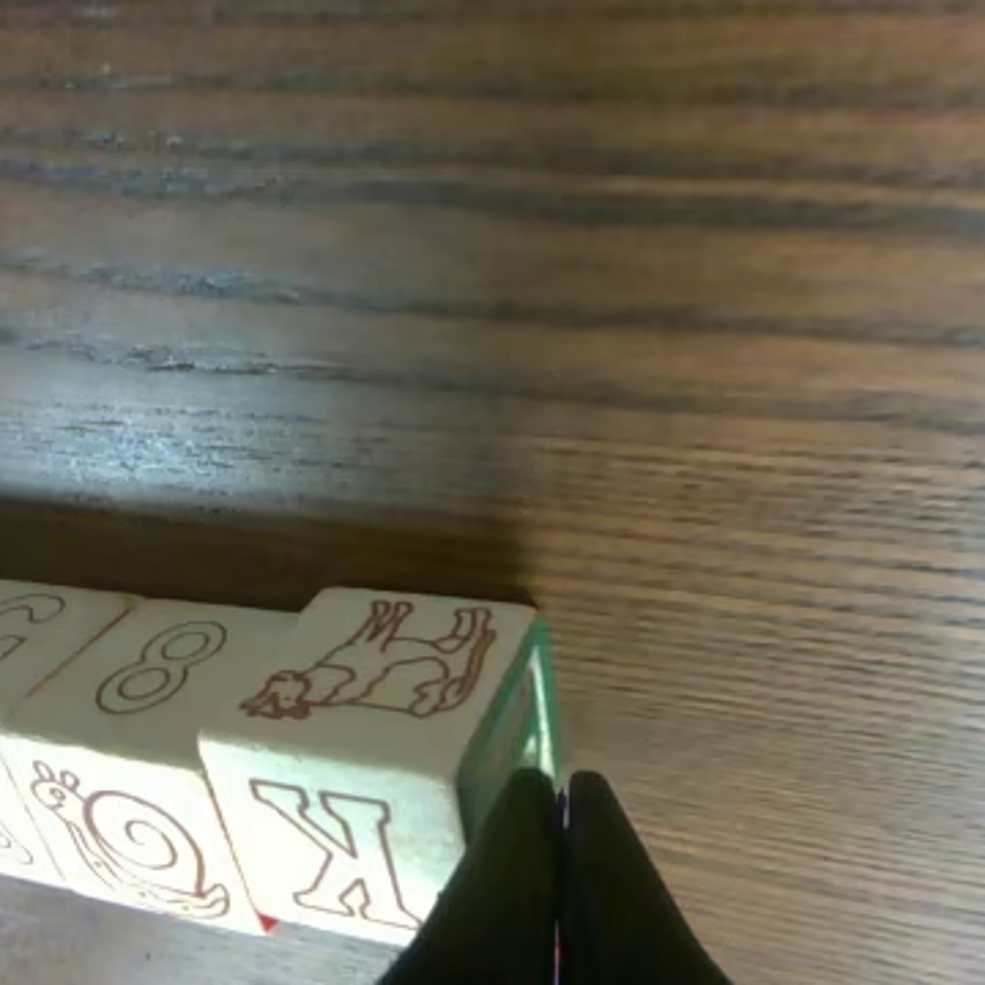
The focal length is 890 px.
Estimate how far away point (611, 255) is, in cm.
8.8
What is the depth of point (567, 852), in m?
0.078
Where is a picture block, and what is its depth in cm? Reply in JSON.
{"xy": [370, 740], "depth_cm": 9.4}
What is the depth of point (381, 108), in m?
0.088
